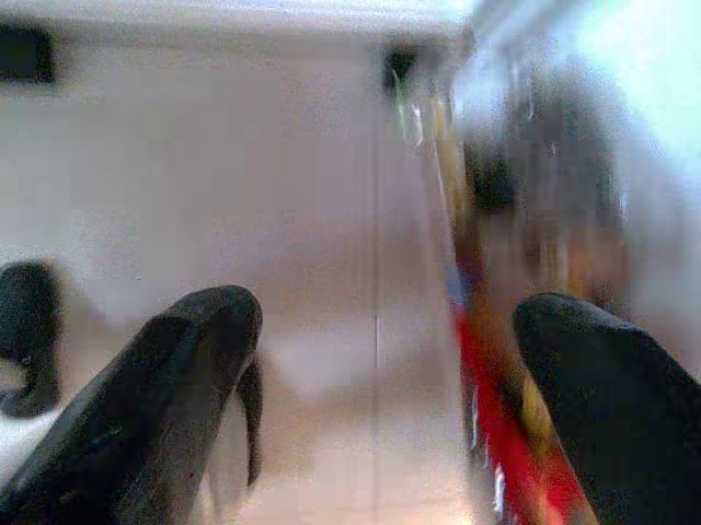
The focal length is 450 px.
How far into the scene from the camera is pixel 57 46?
54.1cm

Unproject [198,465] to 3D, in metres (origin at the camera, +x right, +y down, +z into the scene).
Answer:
(-0.026, 0.035, 0.075)

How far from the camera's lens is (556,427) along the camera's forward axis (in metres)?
0.088

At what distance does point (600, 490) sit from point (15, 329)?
0.668 meters

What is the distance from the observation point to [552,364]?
89 mm

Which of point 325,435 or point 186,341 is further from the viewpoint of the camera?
point 325,435

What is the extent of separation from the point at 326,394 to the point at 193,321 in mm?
601

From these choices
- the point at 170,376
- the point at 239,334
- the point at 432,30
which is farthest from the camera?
the point at 432,30

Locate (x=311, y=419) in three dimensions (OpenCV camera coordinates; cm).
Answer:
(-6.0, 23.6, 64.2)

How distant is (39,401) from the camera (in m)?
0.570

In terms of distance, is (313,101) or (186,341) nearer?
(186,341)

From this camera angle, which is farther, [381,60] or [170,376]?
[381,60]

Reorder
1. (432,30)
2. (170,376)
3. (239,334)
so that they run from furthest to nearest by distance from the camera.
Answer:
(432,30), (239,334), (170,376)

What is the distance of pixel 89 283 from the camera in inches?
23.08

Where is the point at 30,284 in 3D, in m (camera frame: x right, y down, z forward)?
(-0.416, 0.034, 0.565)

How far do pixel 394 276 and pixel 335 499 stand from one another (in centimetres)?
34.4

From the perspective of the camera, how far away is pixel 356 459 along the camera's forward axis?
0.657m

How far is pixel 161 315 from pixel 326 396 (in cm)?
60.0

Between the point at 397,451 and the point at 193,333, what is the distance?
0.664 meters

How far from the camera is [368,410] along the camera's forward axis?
0.656m

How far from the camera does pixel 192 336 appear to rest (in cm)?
7.2

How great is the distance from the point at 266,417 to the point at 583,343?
612mm

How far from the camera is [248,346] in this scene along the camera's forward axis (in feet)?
0.339
